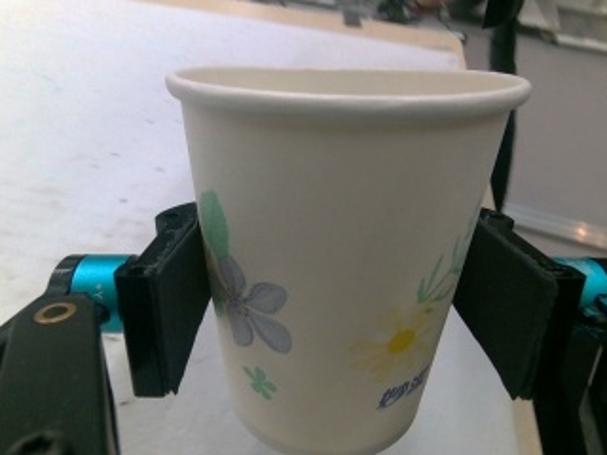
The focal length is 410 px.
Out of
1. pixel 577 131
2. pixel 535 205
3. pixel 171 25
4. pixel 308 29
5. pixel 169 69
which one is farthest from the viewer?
pixel 577 131

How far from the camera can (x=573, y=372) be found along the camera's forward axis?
7.2 centimetres

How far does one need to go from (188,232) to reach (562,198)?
4.505 feet

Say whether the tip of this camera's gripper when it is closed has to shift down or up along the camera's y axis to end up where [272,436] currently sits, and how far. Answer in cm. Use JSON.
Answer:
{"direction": "down", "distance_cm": 4.3}

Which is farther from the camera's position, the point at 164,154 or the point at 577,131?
the point at 577,131

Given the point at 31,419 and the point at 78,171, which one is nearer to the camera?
the point at 31,419

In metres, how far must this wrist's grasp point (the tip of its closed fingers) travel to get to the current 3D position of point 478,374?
0.103

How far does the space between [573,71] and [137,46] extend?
2234 mm

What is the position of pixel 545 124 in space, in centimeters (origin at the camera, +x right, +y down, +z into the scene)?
(90.1, -38.6, 154.9)

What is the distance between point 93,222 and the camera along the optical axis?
0.208 m

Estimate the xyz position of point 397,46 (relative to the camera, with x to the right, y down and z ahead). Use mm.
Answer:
(99, -193, 438)

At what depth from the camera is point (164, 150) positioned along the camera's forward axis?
0.850 ft

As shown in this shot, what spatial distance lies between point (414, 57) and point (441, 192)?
1.312 ft

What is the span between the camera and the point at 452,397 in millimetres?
163

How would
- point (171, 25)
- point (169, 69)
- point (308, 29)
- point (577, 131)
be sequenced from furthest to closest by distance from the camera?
point (577, 131), point (308, 29), point (171, 25), point (169, 69)

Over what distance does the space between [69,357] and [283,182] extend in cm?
3.9

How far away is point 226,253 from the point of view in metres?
0.077

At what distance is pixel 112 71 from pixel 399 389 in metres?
0.340

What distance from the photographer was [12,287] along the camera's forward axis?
0.176 metres

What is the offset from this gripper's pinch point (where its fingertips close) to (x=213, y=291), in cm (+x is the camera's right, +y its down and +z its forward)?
(-2.7, 0.8, -2.3)

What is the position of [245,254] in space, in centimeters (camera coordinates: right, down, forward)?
(-1.0, 0.5, 7.3)

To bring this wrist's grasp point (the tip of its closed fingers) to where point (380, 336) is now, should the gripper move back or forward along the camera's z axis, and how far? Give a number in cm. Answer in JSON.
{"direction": "back", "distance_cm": 3.5}

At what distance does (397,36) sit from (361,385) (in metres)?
0.464

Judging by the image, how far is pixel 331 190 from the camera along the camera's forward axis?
61 mm

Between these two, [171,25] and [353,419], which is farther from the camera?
[171,25]

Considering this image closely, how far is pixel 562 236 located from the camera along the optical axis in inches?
43.12

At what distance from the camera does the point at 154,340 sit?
0.240 ft
